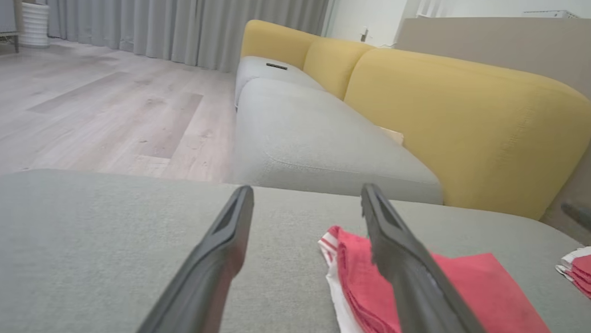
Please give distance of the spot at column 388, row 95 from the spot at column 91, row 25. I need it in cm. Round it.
about 359 cm
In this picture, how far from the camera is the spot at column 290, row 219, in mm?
about 379 mm
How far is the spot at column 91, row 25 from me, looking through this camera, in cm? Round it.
about 316 cm
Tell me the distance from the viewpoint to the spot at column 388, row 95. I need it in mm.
about 1242 mm
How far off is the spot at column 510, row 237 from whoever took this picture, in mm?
about 470 mm
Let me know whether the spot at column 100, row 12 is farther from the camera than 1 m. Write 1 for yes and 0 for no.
1
